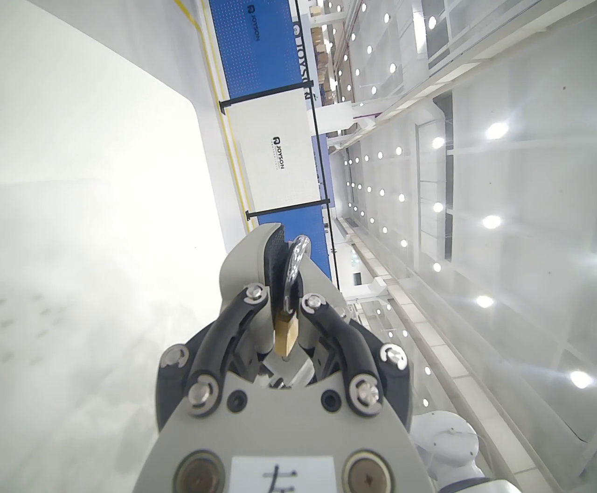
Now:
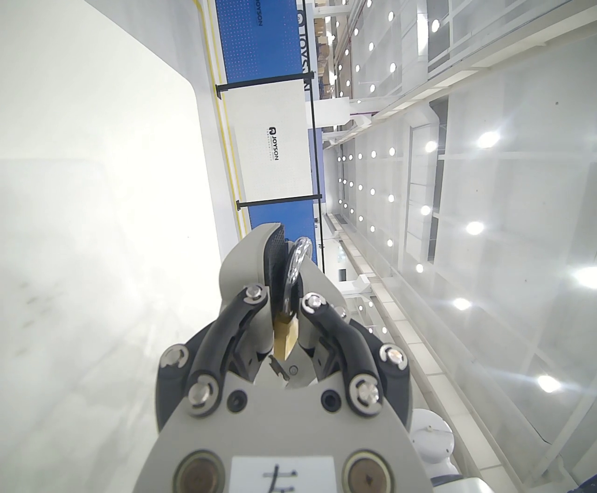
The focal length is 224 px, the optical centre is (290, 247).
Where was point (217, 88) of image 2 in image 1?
[221, 104]
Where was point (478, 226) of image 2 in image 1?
[495, 220]
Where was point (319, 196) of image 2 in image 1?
[327, 200]
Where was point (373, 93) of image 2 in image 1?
[375, 94]
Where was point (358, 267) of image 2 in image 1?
[373, 270]
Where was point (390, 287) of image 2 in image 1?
[407, 289]
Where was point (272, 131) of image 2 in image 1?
[276, 141]
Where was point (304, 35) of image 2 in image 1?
[301, 45]
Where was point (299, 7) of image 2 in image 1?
[294, 19]
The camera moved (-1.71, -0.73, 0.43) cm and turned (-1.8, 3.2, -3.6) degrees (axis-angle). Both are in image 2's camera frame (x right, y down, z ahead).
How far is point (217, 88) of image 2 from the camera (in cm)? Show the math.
Same point in image 1: (221, 104)
Lens distortion: small
With the camera's turn undone = (221, 104) rotated by (1.8, -3.2, 3.6) degrees = (215, 86)
Shift in x = 215 - 217 = -2 px, too small to triangulate
Depth: about 245.4 cm
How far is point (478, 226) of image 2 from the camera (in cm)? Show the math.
Same point in image 1: (495, 220)
Lens distortion: too large to triangulate
Depth: about 345.8 cm
